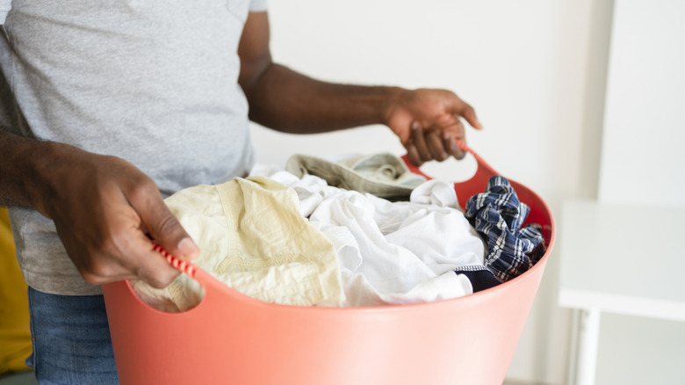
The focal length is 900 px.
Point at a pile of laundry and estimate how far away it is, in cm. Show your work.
Pixel: (349, 234)
Edge pixels: (132, 283), (539, 234)
Span in the image = sqrt((539 - 132)^2 + (283 - 234)^2) = 410 px
Real span ≈ 40.1 cm
Distance = focal length * real span / span in the image = 900 * 40.1 / 410 = 88.0 cm
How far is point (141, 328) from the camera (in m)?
0.80
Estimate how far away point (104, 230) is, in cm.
73.5
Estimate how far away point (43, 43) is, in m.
0.96
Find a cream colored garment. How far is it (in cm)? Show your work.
Pixel: (251, 247)
Edge pixels: (167, 205), (337, 263)
Span in the image = sqrt((337 - 167)^2 + (263 - 205)^2) = 180 px
Real span ≈ 17.0 cm
Distance = focal length * real span / span in the image = 900 * 17.0 / 180 = 85.0 cm
